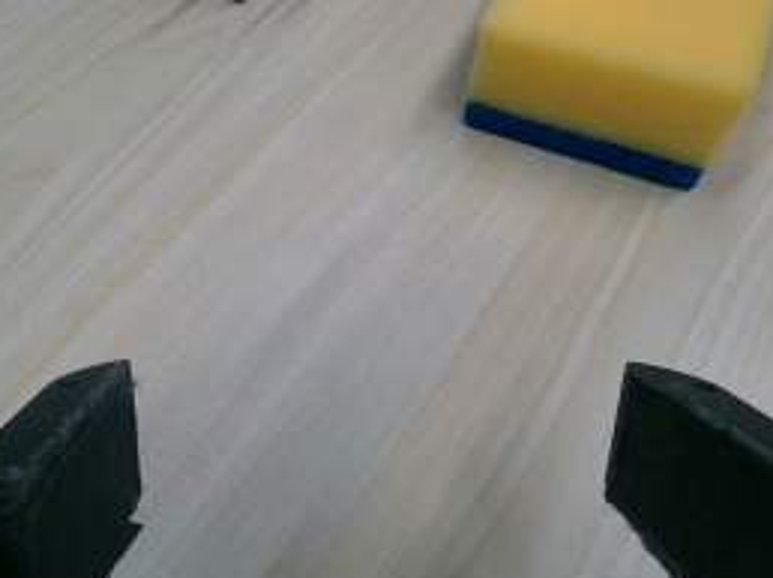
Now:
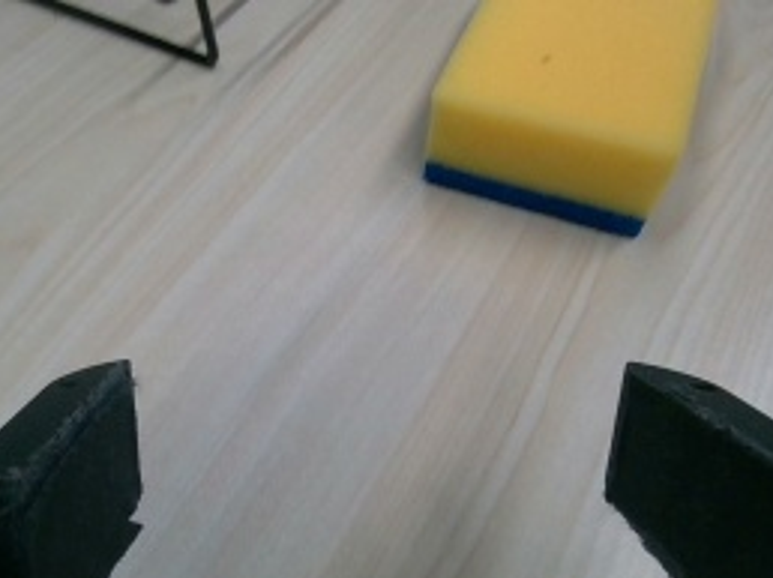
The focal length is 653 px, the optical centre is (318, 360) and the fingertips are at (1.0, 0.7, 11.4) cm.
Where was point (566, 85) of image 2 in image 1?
[629, 14]
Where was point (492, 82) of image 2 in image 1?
[547, 10]
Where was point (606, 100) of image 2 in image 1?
[671, 34]
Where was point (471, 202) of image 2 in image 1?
[514, 147]
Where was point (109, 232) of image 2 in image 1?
[126, 163]
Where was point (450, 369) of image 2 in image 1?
[486, 319]
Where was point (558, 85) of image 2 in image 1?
[620, 14]
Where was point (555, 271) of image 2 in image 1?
[603, 221]
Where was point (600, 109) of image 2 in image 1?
[664, 43]
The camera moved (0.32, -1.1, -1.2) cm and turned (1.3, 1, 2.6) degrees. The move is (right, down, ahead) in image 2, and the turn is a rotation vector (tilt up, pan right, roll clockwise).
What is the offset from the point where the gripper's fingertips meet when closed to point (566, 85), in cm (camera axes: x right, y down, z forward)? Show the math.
Same point in image 1: (629, 14)
Lens distortion: small
Corrected for the turn = (629, 14) rotated by (-1.3, -1, -2.6) degrees = (596, 22)
Shift in y = 22 − 85 = -63 px
Pixels from centre = 22 − 360 = -338 px
Depth = (focal length × move down − pixels from centre × move ahead) / shift = (653 × (-1.1) − (-338) × (-1.2)) / (-63) = (-718.3 − 405.6) / (-63) = -1123.9 / (-63) = 17.8 cm
Right of the camera = (x − centre x) × depth / focal length = (566 − 318) × 17.8 / 653 = 6.8 cm
Down from the camera = (y − centre y) × depth / focal length = (85 − 360) × 17.8 / 653 = -7.5 cm
From the fingertips = (right, down, depth) − fingertips = (6.8, -7.5, 17.8) − (1.0, 0.7, 11.4) = (5.8, -8.2, 6.4) cm
Would closing now pinch that exact spot? no
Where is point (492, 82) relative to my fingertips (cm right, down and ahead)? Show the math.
Same point in image 1: (547, 10)
Lens distortion: small
Corrected for the turn = (547, 10) rotated by (-1.3, -1, -2.6) degrees = (516, 21)
Shift in y = 21 − 82 = -61 px
Pixels from centre = 21 − 360 = -339 px
Depth = (focal length × move down − pixels from centre × move ahead) / shift = (653 × (-1.1) − (-339) × (-1.2)) / (-61) = (-718.3 − 406.8) / (-61) = -1125.1 / (-61) = 18.4 cm
Right of the camera = (x − centre x) × depth / focal length = (492 − 318) × 18.4 / 653 = 4.9 cm
Down from the camera = (y − centre y) × depth / focal length = (82 − 360) × 18.4 / 653 = -7.8 cm
From the fingertips = (right, down, depth) − fingertips = (4.9, -7.8, 18.4) − (1.0, 0.7, 11.4) = (3.9, -8.5, 7.0) cm
Would closing now pinch that exact spot? no
